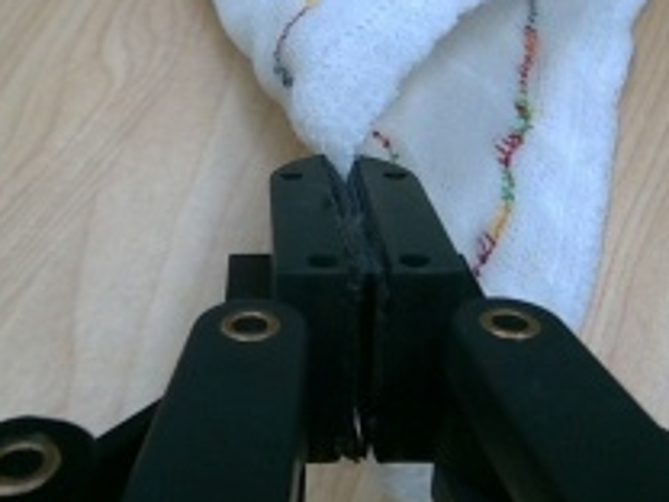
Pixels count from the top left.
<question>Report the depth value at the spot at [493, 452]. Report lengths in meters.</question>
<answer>0.068 meters</answer>
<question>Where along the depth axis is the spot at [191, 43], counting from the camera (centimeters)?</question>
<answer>19.1 centimeters</answer>
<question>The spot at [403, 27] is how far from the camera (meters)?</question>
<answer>0.145 meters</answer>
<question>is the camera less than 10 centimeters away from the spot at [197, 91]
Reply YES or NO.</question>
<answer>NO</answer>
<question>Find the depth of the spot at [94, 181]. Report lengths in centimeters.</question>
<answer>17.1 centimeters</answer>
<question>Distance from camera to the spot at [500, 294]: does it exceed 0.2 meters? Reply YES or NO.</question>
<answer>NO</answer>
